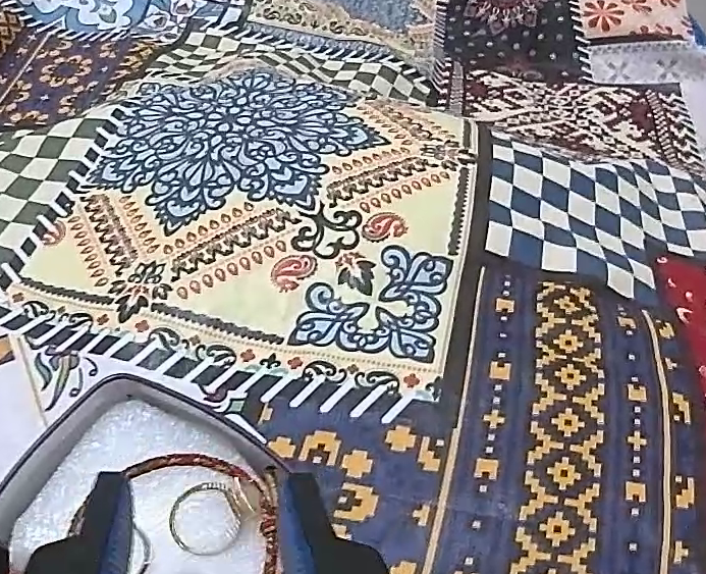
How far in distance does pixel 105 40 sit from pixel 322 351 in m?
0.38

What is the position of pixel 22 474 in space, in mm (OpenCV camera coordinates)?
(-91, 53, 153)

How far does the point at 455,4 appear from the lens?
2.023 feet

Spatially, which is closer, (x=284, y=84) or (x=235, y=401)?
(x=235, y=401)

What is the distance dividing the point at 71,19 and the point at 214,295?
38.8 cm

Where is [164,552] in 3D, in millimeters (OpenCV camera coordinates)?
(-47, 69, 149)

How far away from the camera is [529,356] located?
21.3cm

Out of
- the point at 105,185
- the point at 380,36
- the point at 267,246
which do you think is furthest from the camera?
the point at 380,36

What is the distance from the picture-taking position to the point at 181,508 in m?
0.16

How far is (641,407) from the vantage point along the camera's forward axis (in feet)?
0.64

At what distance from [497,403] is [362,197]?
0.10 meters

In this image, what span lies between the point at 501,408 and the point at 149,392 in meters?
0.11

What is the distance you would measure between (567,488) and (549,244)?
0.11 m

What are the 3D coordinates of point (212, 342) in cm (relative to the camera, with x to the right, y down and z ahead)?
(-5.0, 1.9, 21.9)

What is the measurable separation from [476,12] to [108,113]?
0.44 meters

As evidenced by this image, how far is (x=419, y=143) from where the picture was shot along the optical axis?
0.29 metres

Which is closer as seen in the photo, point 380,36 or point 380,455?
point 380,455

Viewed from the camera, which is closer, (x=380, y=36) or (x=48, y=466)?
(x=48, y=466)

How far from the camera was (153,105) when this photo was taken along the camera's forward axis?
0.30m

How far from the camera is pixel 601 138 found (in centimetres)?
47.3

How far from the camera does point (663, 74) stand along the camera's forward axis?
51.7 cm

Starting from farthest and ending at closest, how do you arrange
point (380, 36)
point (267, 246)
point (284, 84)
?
1. point (380, 36)
2. point (284, 84)
3. point (267, 246)

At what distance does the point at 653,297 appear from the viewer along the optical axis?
250 mm
